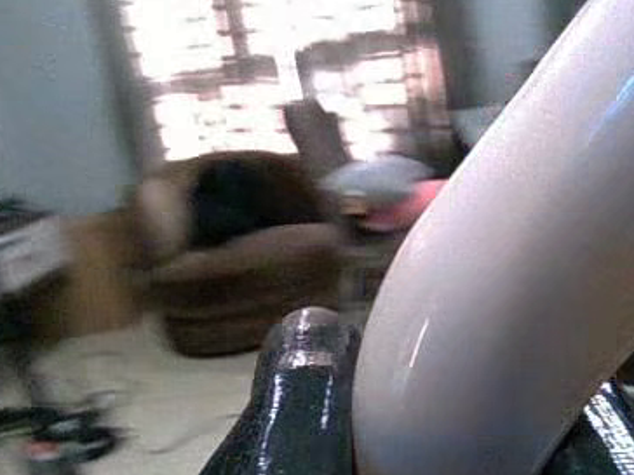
Question: The point at (572, 381) is how far from the camera in mm?
Answer: approx. 59 mm

Question: How far off is the point at (420, 298) from whoever took this picture in mm?
Answer: approx. 62 mm

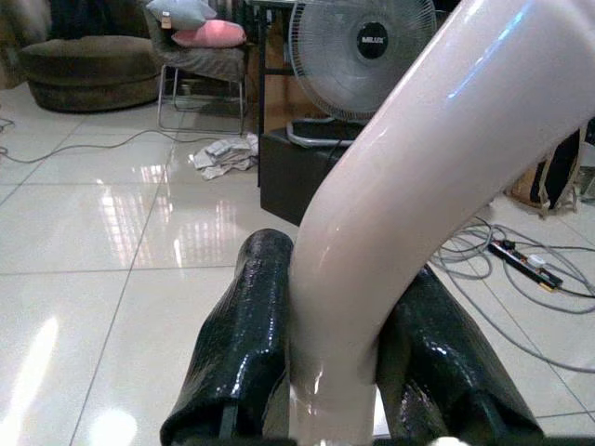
Question: The point at (476, 264) is how far from the camera in mm?
Answer: approx. 1144 mm

Question: How far off is the point at (130, 364) from whoever took this picture in mm?
Answer: approx. 840 mm

